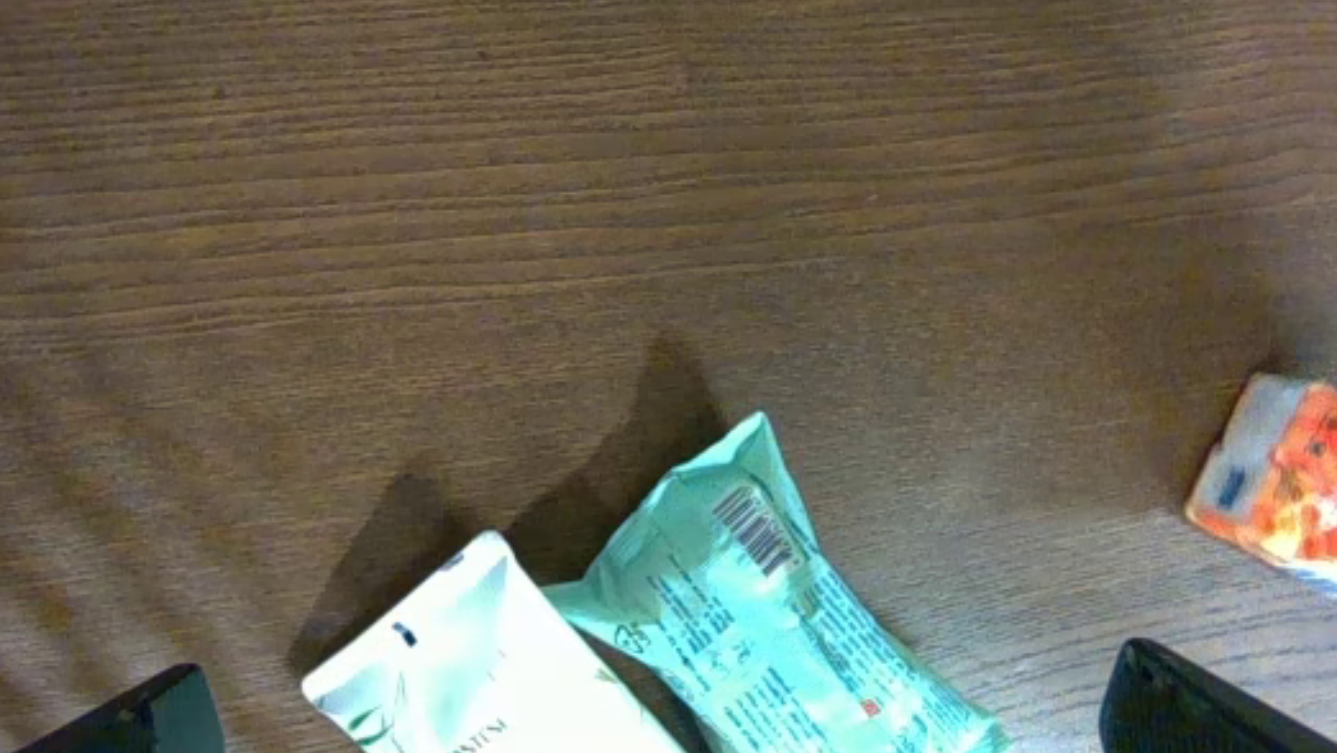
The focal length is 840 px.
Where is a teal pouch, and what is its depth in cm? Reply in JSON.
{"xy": [710, 592], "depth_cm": 21.5}
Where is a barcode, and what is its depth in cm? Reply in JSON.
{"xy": [746, 516], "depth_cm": 22.0}
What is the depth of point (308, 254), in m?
0.220
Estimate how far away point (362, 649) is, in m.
0.222
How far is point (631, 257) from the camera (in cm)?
23.2
